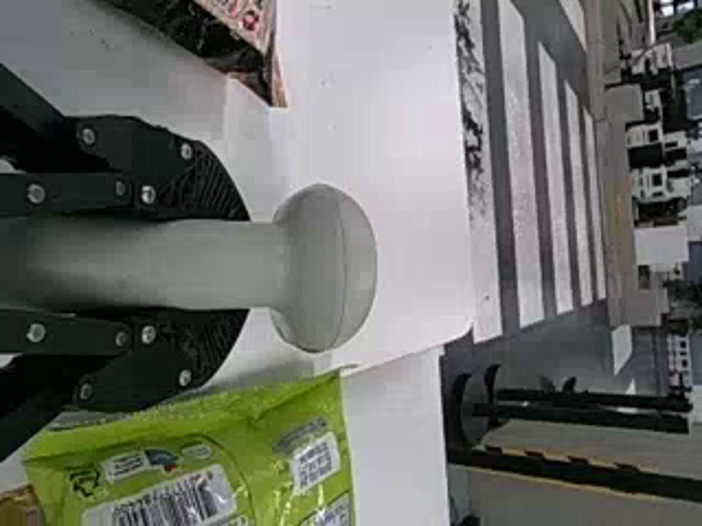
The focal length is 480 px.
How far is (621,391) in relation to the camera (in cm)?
607.8

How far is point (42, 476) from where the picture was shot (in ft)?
0.579

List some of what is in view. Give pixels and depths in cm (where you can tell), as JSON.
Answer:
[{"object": "brown bag", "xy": [235, 40], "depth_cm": 22.0}, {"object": "scanner", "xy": [325, 270]}]

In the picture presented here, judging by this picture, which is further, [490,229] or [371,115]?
[490,229]

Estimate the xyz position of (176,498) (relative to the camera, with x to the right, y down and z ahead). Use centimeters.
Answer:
(-6.6, 9.0, 18.8)

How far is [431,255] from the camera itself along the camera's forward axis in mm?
438

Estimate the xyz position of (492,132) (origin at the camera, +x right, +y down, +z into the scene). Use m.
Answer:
(0.835, -0.770, 2.737)

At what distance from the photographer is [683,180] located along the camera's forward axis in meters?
7.918

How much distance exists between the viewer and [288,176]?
300 millimetres

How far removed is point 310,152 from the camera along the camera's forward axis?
12.42 inches

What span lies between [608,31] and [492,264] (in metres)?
5.762

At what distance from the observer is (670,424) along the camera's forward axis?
5.489ft

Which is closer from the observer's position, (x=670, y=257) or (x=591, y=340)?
(x=591, y=340)

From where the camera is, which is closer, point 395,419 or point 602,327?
point 395,419

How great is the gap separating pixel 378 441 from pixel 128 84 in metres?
0.338

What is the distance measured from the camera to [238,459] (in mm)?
216

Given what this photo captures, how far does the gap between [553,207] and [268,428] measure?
12.913 ft

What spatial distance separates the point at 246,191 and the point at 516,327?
281.4cm
